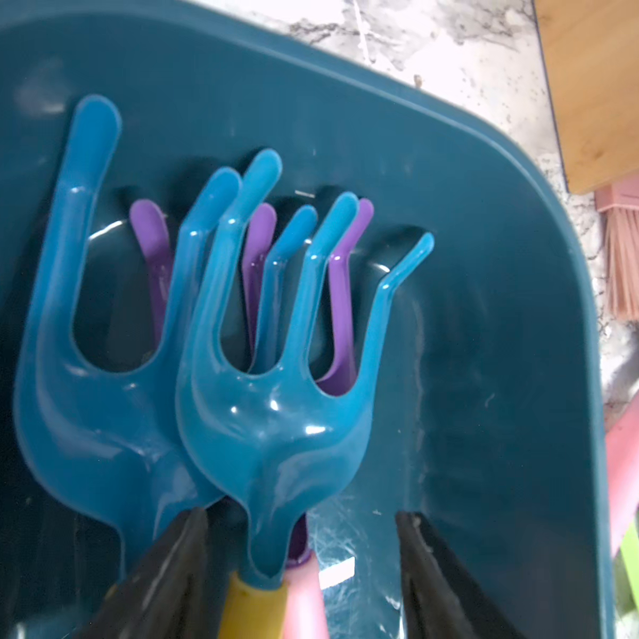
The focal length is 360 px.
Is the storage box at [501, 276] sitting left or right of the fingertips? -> Right, judging by the image.
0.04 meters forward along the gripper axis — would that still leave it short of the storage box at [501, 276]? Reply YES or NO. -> YES
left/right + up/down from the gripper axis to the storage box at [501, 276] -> Go 0.067 meters to the right and 0.048 meters up.
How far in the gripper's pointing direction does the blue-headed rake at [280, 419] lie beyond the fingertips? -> That'd be 0.017 meters.
